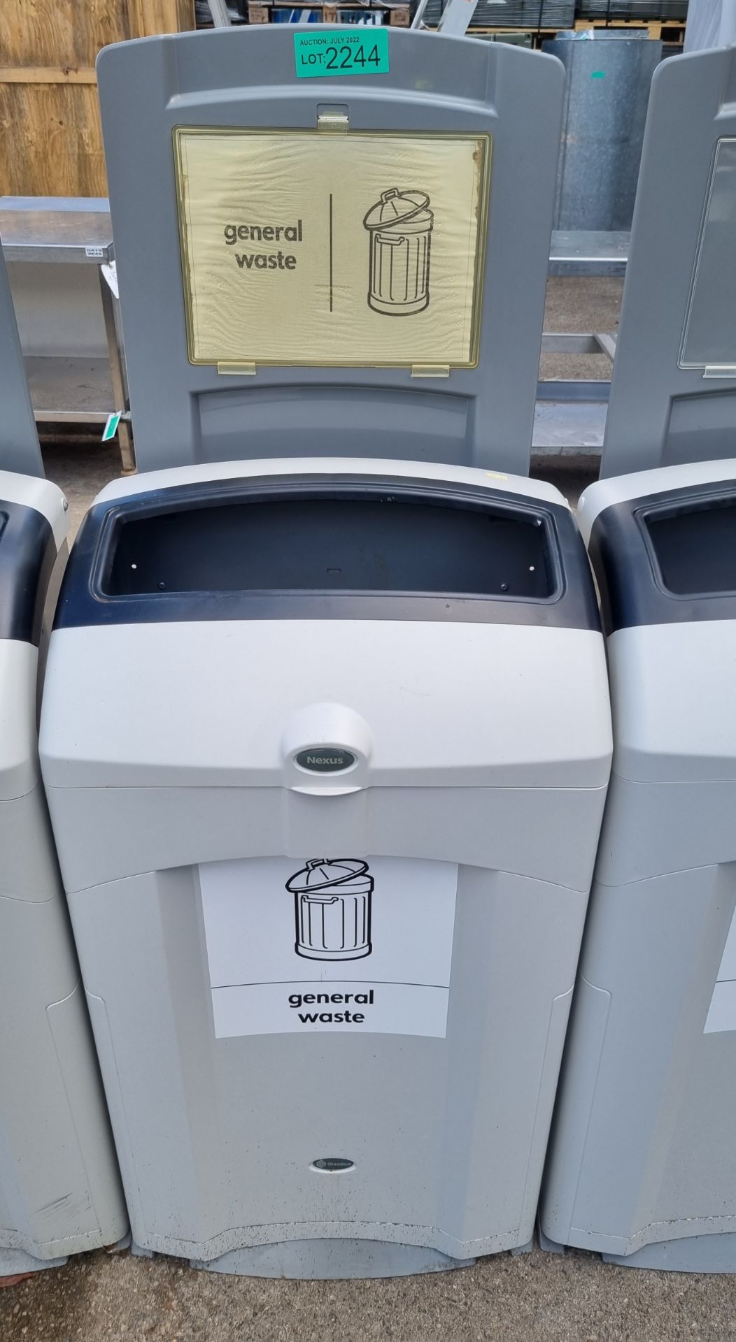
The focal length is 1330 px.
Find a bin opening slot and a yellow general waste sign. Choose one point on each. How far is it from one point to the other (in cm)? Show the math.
Bin opening slot: at (334, 546), depth ~ 150.7 cm
Yellow general waste sign: at (334, 246), depth ~ 139.9 cm
Gap across the image ~ 30.7 cm
Depth gap = 150.7 - 139.9 = 10.8 cm
Distance = sqrt(gap across the image**2 + depth gap**2) = sqrt(30.7**2 + 10.8**2) = 32.5 cm
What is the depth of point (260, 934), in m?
1.368
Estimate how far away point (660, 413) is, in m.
1.478
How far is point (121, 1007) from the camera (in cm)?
140.0
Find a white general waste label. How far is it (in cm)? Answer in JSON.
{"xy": [328, 943], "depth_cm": 137.7}
